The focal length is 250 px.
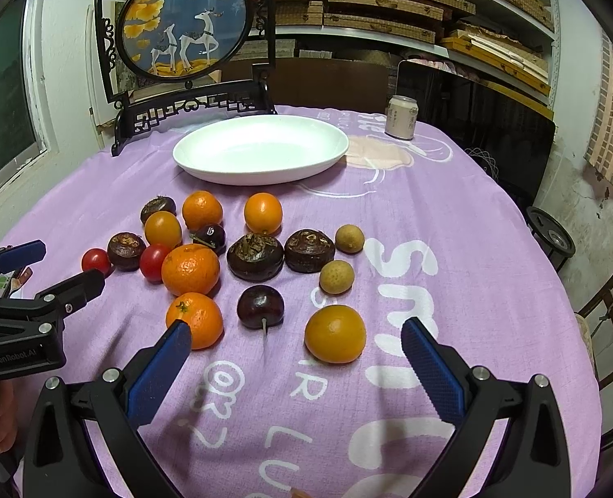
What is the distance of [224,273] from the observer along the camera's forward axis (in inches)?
7.76

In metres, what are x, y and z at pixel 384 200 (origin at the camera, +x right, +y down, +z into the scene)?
(0.093, -0.058, 0.286)

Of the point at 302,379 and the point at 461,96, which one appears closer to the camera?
the point at 302,379

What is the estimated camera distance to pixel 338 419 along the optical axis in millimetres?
120

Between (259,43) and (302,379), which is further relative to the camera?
(259,43)

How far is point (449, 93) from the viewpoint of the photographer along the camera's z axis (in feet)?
6.778

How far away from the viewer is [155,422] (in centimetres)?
10.4

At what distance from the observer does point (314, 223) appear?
248 millimetres

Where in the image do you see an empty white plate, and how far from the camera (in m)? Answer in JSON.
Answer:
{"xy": [260, 148], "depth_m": 0.375}

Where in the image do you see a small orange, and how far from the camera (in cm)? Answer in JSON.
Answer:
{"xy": [335, 334], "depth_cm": 13.4}

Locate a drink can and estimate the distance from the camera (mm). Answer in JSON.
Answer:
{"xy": [401, 117], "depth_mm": 442}

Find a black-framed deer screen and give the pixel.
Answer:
[185, 30]

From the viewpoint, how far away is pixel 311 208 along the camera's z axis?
0.874ft

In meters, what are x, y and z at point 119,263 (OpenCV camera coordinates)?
(-0.165, 0.013, 0.179)

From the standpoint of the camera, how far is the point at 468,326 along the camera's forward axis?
6.39 inches

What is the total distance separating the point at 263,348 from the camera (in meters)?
0.153

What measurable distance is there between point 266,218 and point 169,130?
0.484 m

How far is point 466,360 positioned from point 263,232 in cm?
19.8

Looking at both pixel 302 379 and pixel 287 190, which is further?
pixel 287 190

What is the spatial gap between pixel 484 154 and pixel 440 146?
0.836 meters

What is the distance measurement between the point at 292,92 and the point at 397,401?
126.1 cm
